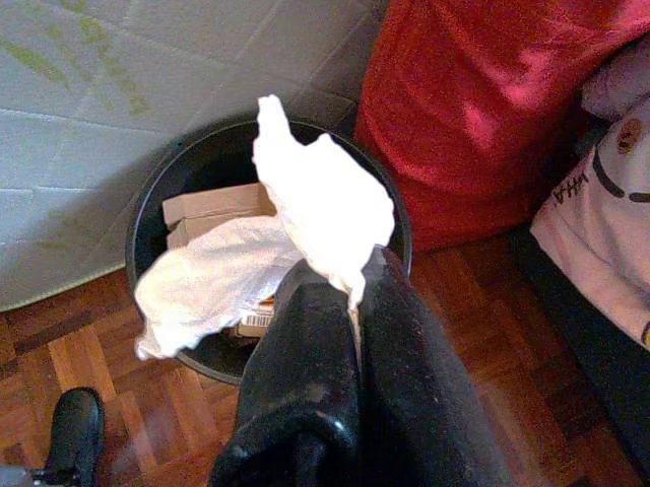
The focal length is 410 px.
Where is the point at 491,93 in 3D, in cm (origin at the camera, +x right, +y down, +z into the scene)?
(14.4, -12.5, 35.4)

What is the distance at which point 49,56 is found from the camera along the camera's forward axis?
30.7cm

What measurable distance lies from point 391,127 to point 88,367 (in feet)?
1.96

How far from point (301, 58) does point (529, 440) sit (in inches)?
26.61

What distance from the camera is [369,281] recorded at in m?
0.07

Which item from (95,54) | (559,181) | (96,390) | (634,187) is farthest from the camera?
(96,390)

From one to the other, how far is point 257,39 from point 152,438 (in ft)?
1.95

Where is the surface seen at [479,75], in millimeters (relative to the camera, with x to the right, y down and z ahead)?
(127, -134, 337)

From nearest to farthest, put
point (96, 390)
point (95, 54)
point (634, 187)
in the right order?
point (95, 54)
point (634, 187)
point (96, 390)

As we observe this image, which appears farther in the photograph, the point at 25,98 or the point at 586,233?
the point at 586,233

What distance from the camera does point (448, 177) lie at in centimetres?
47.9

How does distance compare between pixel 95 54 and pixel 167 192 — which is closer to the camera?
pixel 95 54

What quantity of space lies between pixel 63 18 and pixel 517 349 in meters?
0.74

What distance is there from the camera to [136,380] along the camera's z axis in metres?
0.66

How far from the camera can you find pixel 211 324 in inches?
4.44

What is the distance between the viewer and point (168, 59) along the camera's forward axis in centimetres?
36.0

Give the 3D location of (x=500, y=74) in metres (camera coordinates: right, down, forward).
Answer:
(0.143, -0.134, 0.333)

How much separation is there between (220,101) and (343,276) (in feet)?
1.39

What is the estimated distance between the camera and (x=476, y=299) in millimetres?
725

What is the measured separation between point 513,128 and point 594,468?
59.0 centimetres

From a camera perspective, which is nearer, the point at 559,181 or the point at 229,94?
the point at 229,94

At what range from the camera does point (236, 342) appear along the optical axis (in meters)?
0.47

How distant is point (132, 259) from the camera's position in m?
0.40
